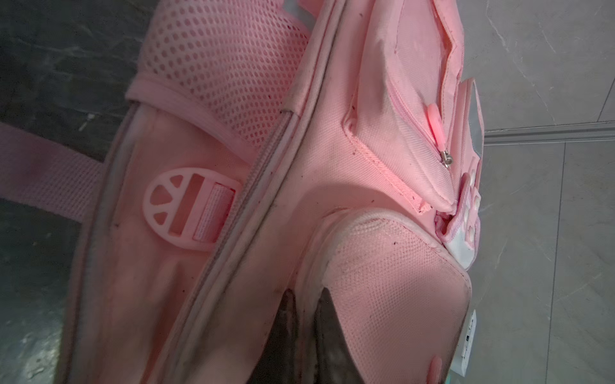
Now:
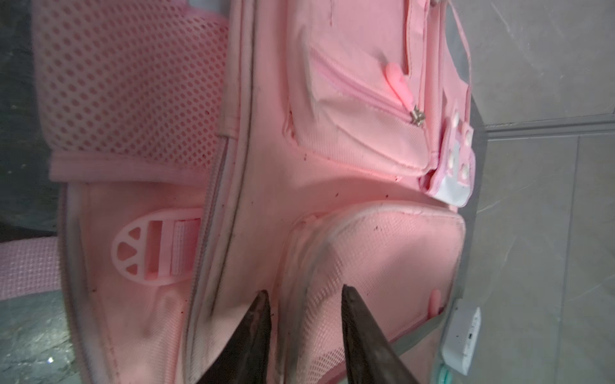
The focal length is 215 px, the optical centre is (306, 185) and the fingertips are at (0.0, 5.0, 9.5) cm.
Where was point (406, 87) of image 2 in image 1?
[441, 128]
